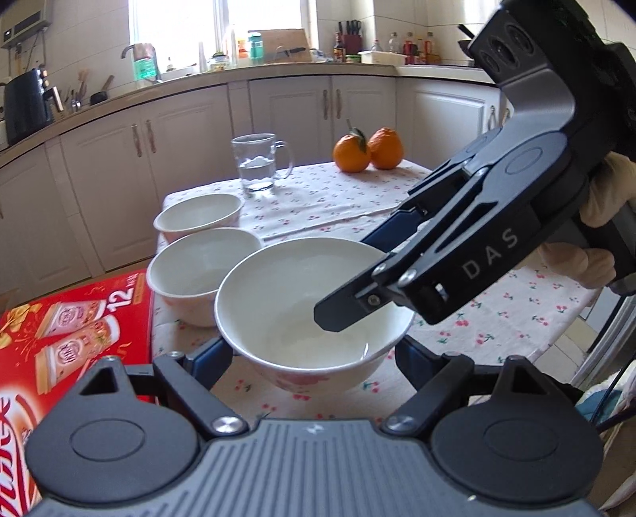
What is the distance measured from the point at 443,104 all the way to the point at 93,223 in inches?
63.27

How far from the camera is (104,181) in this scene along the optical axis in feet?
3.15

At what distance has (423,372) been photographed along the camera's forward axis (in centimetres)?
11.1

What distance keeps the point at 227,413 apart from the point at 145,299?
12.49 inches

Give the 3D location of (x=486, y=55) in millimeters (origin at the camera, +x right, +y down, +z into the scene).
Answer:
(86, -107, 102)

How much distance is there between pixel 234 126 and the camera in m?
1.10

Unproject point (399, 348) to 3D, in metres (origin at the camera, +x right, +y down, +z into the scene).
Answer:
(0.040, 0.038, 0.133)

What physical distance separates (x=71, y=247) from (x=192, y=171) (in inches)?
26.71

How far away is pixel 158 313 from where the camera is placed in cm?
26.4

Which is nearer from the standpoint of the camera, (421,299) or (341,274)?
(421,299)

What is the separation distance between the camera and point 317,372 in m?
0.11

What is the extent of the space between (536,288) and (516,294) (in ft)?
0.12

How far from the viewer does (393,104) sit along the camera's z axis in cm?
132.6

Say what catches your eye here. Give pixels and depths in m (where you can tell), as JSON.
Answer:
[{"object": "cherry-print tablecloth", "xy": [496, 318], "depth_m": 0.234}, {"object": "glass mug", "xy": [256, 163]}]

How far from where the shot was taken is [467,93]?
0.91 meters

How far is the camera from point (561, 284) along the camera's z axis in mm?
262

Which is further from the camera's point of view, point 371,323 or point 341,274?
point 341,274

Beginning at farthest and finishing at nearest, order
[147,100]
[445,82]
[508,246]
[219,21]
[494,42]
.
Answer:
[219,21] → [445,82] → [147,100] → [494,42] → [508,246]
